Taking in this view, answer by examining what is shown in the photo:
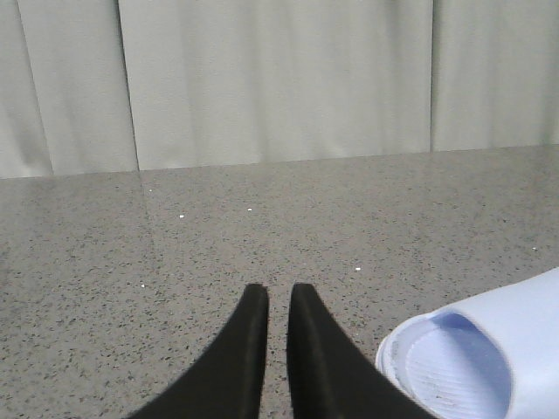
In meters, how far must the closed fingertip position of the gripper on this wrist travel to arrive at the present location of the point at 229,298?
0.197

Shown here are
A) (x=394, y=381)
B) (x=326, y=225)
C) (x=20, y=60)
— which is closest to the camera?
(x=394, y=381)

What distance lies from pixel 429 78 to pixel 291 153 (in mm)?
222

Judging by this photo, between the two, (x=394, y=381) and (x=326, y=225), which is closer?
(x=394, y=381)

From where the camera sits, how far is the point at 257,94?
607 millimetres

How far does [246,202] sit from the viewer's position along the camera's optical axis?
481mm

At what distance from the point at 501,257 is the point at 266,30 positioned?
0.416m

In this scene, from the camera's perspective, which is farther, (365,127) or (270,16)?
(365,127)

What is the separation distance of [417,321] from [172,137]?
0.458 metres

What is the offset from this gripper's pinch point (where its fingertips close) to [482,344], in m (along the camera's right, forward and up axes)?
(0.107, 0.112, -0.047)

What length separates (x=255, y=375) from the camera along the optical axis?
0.073m

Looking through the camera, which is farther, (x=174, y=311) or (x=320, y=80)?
(x=320, y=80)

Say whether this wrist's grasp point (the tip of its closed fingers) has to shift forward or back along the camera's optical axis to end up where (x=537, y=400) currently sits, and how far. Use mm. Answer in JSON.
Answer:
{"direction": "forward", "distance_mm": 54}

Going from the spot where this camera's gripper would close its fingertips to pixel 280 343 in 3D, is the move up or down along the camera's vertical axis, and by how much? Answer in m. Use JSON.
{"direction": "down", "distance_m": 0.057}

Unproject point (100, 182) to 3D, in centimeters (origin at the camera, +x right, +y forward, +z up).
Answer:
(-24.1, 57.8, 1.3)

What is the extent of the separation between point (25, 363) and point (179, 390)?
0.239 m

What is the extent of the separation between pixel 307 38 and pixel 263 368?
0.562 meters

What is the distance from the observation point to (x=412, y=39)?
0.593 metres

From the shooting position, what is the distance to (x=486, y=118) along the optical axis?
2.112ft

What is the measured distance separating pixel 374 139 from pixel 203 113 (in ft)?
0.817

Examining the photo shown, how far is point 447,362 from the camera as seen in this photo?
213 millimetres

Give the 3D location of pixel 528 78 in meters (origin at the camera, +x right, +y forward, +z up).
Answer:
(0.369, 0.645, 0.169)

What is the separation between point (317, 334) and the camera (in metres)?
0.086

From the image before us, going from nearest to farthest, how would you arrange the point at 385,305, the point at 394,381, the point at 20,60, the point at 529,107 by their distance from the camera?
the point at 394,381 → the point at 385,305 → the point at 20,60 → the point at 529,107

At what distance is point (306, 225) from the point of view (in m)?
0.414

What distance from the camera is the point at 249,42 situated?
0.584 m

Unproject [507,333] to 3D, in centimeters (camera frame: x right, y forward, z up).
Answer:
(9.9, 18.9, -6.1)
